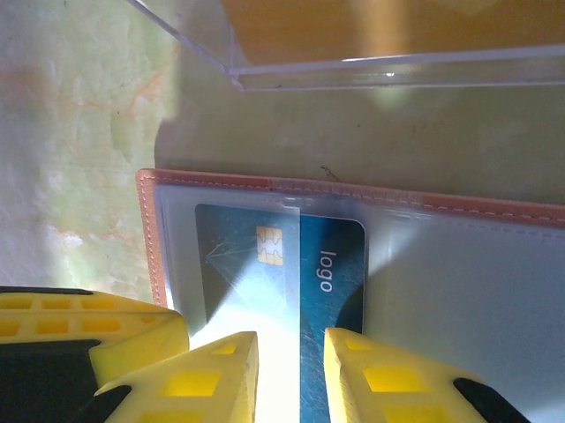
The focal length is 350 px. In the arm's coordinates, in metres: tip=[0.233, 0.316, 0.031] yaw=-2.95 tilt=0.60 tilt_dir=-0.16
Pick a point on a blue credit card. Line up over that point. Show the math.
Blue credit card: at (331, 265)
Going straight down, the gripper lands at: (310, 327)
Offset right in the picture ≈ 0.007 m
Offset up in the picture ≈ 0.020 m
Picture right, in the arm's axes = (cos(yaw), sin(yaw)) = (cos(-2.95), sin(-2.95)) = (-0.982, -0.190)
Picture up, in the arm's axes = (-sin(yaw), cos(yaw)) = (0.190, -0.982)
Move = offset right · picture right + offset up · picture up = 0.007 · (-0.982, -0.190) + 0.020 · (0.190, -0.982) = (-0.003, -0.021) m
Goal = tip + move = (0.233, 0.316) + (-0.003, -0.021) = (0.230, 0.295) m
Distance to move = √((-0.003)² + (-0.021)²) = 0.021 m
Lined up before moving (within 0.02 m)? 0.021 ≥ 0.02, so no
